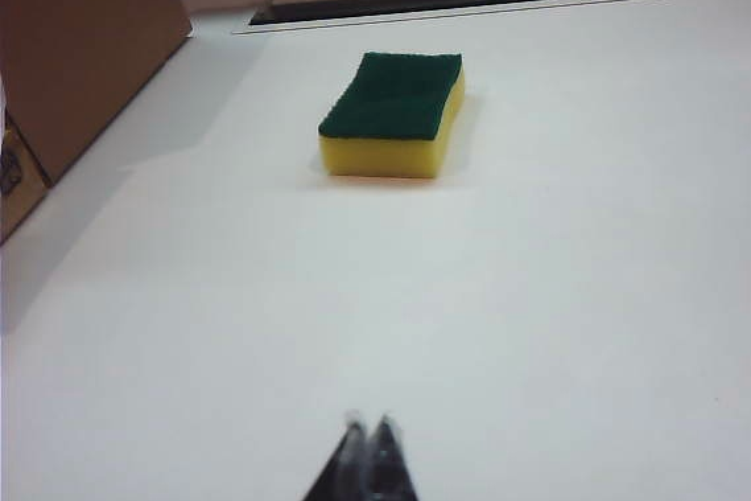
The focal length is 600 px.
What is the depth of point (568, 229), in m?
0.304
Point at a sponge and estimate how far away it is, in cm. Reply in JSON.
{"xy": [388, 124], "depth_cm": 34.7}
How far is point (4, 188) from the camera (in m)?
0.332
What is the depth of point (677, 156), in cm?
34.6
